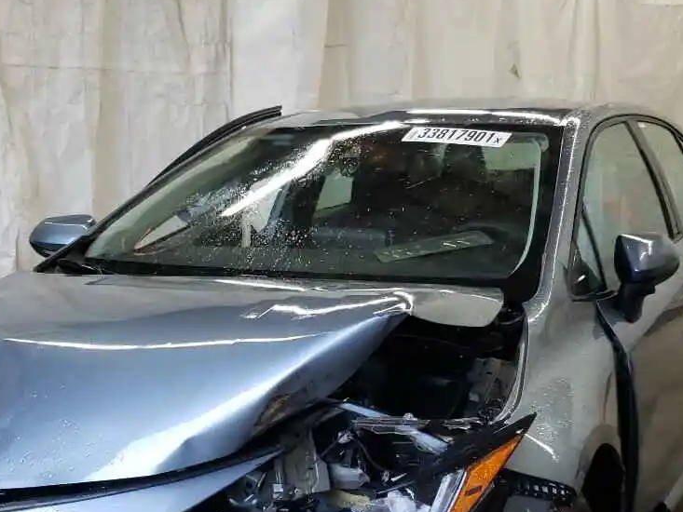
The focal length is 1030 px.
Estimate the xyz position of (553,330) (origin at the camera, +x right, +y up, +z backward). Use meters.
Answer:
(0.44, -0.15, -2.13)

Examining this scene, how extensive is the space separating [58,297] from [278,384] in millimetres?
754

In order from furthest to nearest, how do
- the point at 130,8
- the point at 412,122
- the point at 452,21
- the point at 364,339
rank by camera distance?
the point at 452,21 → the point at 130,8 → the point at 412,122 → the point at 364,339

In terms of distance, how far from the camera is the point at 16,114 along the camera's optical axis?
173 inches

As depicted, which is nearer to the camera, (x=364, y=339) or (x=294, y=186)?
(x=364, y=339)

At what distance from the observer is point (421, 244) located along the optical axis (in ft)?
7.97

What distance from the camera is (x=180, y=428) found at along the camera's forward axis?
62.6 inches

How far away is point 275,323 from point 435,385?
1.39ft

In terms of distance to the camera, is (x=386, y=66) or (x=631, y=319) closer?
(x=631, y=319)

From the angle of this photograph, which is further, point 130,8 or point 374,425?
point 130,8

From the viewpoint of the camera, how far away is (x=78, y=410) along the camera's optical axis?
1.66 m

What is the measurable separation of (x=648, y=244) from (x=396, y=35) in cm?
329

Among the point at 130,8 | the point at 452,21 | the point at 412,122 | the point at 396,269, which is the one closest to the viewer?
the point at 396,269

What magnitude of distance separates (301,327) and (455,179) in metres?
0.94

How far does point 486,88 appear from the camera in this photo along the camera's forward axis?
588cm

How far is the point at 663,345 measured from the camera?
8.57ft

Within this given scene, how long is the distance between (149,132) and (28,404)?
3.21m

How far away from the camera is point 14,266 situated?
441 cm

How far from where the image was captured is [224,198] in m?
2.73

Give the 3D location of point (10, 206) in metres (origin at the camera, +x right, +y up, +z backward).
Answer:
(-1.40, 0.21, -4.36)

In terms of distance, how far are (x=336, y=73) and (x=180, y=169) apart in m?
2.39

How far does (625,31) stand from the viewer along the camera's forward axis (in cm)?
672

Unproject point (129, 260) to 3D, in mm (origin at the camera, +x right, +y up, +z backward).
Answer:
(-532, -12, -2583)
